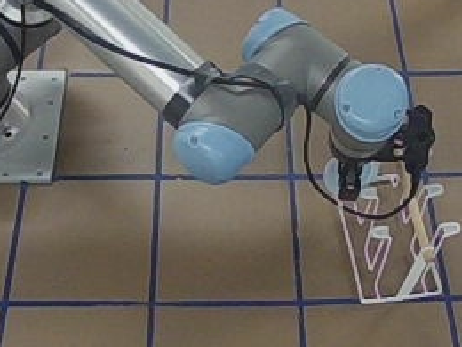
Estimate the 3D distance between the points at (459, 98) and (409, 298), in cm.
43.7
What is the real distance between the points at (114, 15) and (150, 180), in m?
0.532
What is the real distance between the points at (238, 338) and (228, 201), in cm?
24.9
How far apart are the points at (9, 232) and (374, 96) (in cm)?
70.1
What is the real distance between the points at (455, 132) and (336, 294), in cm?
40.7
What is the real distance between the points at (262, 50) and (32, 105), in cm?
63.5
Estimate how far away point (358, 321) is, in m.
1.044
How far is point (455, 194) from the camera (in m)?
1.155
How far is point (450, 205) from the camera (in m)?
1.147
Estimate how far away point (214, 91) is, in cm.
66.9
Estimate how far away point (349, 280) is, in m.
1.079
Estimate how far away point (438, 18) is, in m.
1.367
